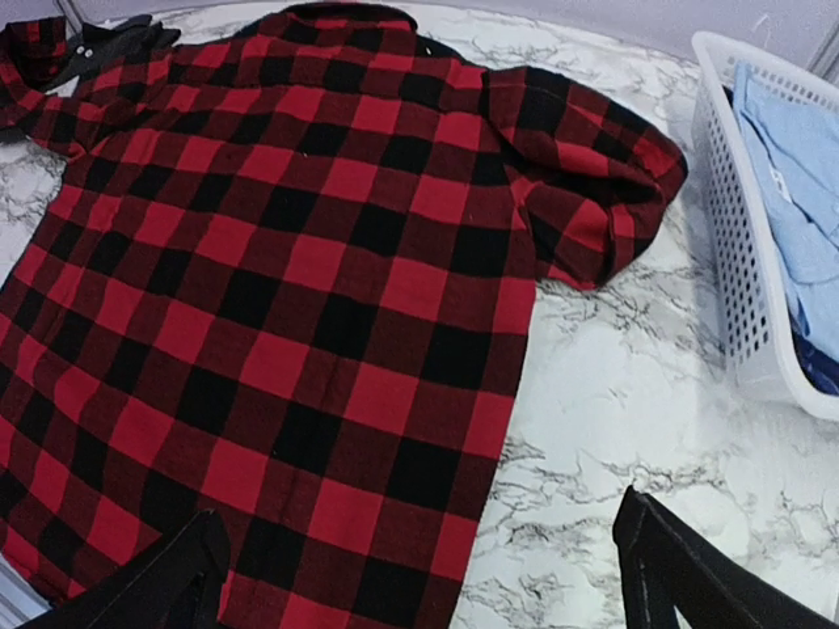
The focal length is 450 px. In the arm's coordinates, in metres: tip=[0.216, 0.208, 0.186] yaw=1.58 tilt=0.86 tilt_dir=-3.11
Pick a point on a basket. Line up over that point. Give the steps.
Basket: at (762, 361)
Spot straight below the gripper: (420, 513)
Gap right in the image ≈ 0.212 m
Gap up in the image ≈ 0.067 m
Image right, in the arm's axes = (cos(yaw), sin(yaw)) = (cos(1.58), sin(1.58)) = (-0.009, 1.000)
Image up, in the arm's axes = (-sin(yaw), cos(yaw)) = (-1.000, -0.009)
Move = gap right · image right + gap up · image up = 0.212 · (-0.009, 1.000) + 0.067 · (-1.000, -0.009) = (-0.069, 0.211) m
Goal = tip + move = (0.216, 0.208) + (-0.069, 0.211) = (0.147, 0.419) m
Distance to move = √((-0.069)² + 0.211²) = 0.222 m
Lined up already (within 0.02 m)? 0.222 ≥ 0.02, so no
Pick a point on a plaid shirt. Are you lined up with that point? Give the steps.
Plaid shirt: at (266, 300)
Spot straight below the gripper: (420, 513)
Gap right in the image ≈ -0.108 m
Gap up in the image ≈ 0.144 m
Image right, in the arm's axes = (cos(yaw), sin(yaw)) = (cos(1.58), sin(1.58)) = (-0.009, 1.000)
Image up, in the arm's axes = (-sin(yaw), cos(yaw)) = (-1.000, -0.009)
Move = gap right · image right + gap up · image up = -0.108 · (-0.009, 1.000) + 0.144 · (-1.000, -0.009) = (-0.143, -0.109) m
Goal = tip + move = (0.216, 0.208) + (-0.143, -0.109) = (0.073, 0.099) m
Distance to move = √((-0.143)² + (-0.109)²) = 0.180 m
Lined up (within 0.02 m)? 0.180 ≥ 0.02, so no
